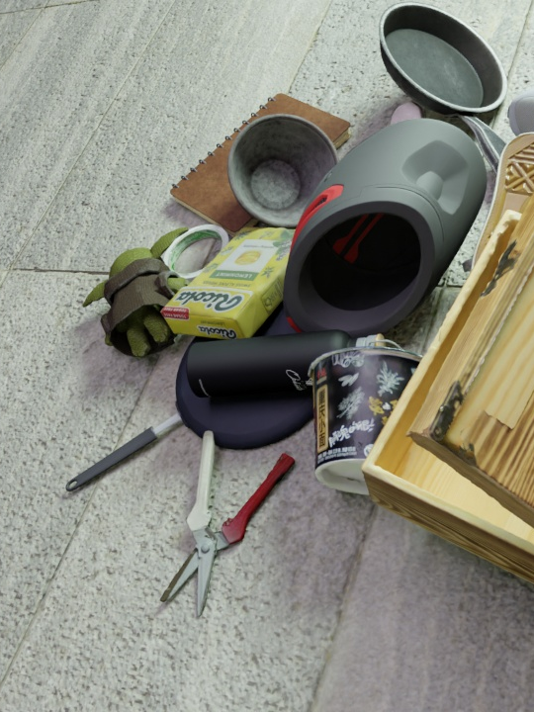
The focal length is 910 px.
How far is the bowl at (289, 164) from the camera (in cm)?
116.0
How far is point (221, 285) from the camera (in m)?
1.054
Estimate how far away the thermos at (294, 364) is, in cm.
96.4
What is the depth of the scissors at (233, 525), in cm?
94.2
